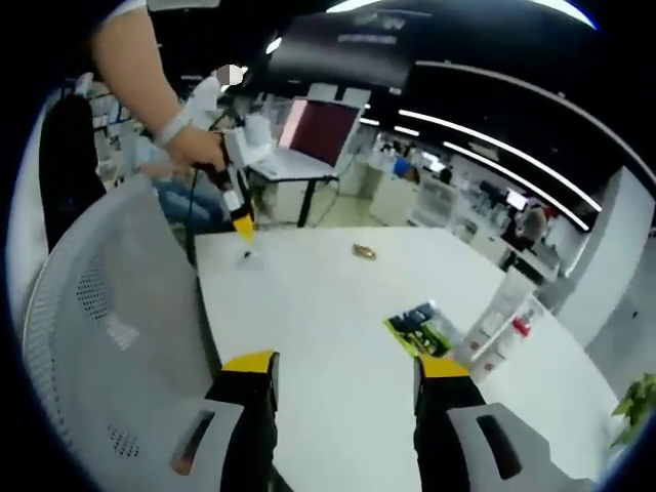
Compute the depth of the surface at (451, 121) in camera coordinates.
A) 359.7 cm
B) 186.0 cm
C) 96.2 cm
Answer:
A)
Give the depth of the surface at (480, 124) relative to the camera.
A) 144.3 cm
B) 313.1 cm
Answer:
B)
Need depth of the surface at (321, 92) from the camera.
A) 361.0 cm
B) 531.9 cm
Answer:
A)
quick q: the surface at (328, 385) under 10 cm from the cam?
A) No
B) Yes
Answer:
A)
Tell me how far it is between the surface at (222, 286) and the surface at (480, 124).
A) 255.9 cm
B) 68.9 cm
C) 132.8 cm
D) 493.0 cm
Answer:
D)
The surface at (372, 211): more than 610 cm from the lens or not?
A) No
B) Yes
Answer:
A)
